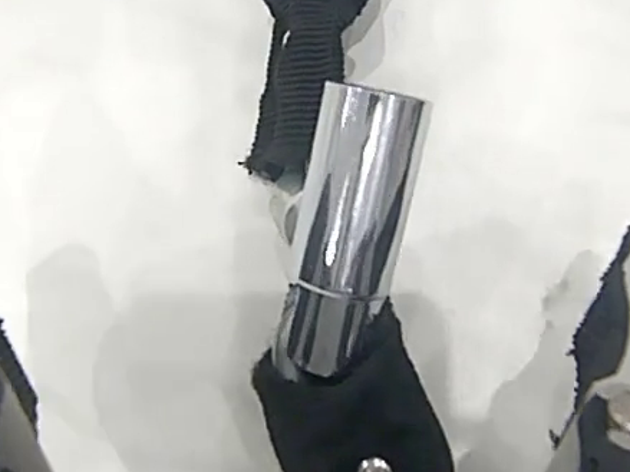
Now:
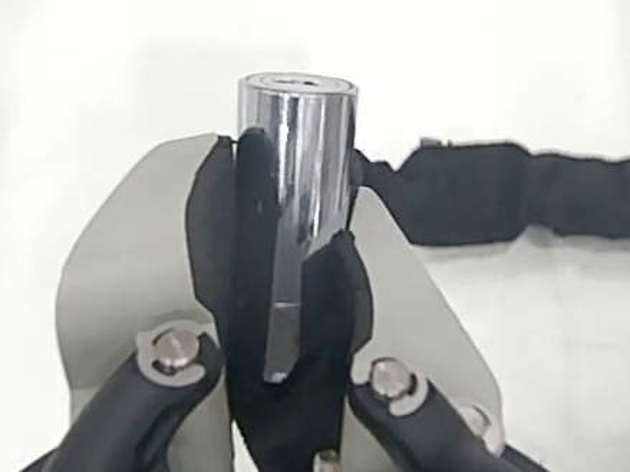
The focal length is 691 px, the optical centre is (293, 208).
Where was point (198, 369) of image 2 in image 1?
moved
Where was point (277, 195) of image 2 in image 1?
moved
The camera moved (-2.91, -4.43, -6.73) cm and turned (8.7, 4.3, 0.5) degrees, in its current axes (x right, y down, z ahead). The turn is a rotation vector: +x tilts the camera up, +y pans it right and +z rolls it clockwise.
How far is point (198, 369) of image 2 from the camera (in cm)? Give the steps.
Same point in image 1: it moved, so can't triangulate
Depth ~ 8.5 cm
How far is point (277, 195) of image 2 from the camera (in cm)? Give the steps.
Same point in image 1: it moved, so can't triangulate
Depth ~ 11.1 cm
